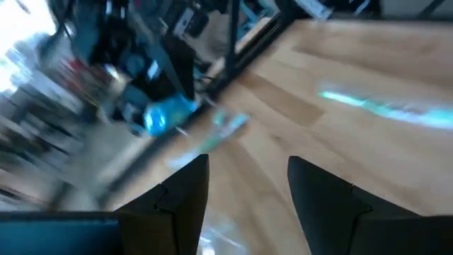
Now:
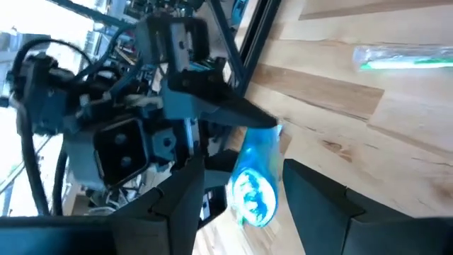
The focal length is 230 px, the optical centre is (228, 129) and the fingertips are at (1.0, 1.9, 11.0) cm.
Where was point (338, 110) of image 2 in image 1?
[290, 116]
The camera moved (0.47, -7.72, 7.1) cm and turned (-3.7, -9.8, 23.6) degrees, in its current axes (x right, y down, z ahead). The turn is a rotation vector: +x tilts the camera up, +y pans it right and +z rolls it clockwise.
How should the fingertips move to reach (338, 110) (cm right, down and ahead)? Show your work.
In image 1: (290, 116)
Lens distortion: small
With the camera's turn undone = (290, 116) rotated by (3.7, 9.8, -23.6) degrees = (320, 66)
Disparity in y = 66 − 110 = -44 px
Pixels from centre = 66 − 129 = -63 px
Depth = (focal length × move down − pixels from centre × move ahead) / disparity = (230 × (-7.72) − (-63) × 7.1) / (-44) = (-1775.6 − (-447.3)) / (-44) = -1328.3 / (-44) = 30.2 cm
Right of the camera ≈ 14.6 cm
Down from the camera ≈ -2.6 cm
Offset = (right, down, depth) − fingertips = (14.6, -2.6, 30.2) − (1.0, 1.9, 11.0) = (13.6, -4.5, 19.2) cm
If I closed now, would that point be between the fingertips? no
